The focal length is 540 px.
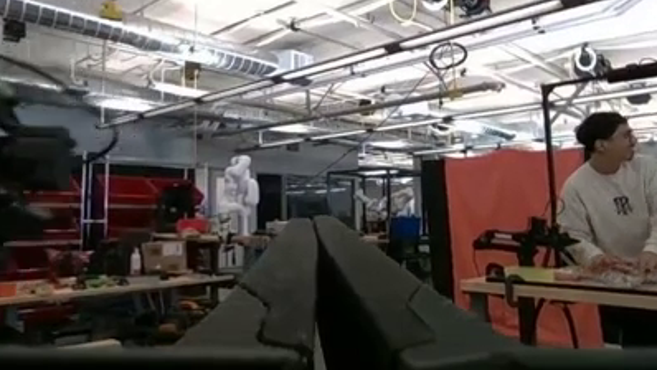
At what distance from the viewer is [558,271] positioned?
2.436m

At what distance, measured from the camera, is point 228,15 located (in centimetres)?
419.8

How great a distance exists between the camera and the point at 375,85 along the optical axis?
5.350 metres

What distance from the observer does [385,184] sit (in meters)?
5.875

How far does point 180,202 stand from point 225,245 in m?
1.146

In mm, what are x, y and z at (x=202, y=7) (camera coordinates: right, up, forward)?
(-996, 1398, 4007)

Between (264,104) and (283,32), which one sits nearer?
(283,32)

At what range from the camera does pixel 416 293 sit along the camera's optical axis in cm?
7.4

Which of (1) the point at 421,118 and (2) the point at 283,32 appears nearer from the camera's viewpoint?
(2) the point at 283,32

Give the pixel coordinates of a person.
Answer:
[618,218]

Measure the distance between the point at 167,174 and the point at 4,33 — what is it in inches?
71.62

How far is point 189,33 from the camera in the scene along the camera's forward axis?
4.204 meters

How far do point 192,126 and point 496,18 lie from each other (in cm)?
299.9

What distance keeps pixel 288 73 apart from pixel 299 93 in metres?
0.740

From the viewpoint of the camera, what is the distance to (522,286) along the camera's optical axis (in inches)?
91.72

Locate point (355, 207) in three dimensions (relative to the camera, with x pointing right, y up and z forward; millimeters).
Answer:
(261, -225, 5726)

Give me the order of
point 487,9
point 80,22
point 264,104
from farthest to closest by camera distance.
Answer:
point 264,104, point 487,9, point 80,22

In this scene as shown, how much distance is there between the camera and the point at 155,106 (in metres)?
4.815
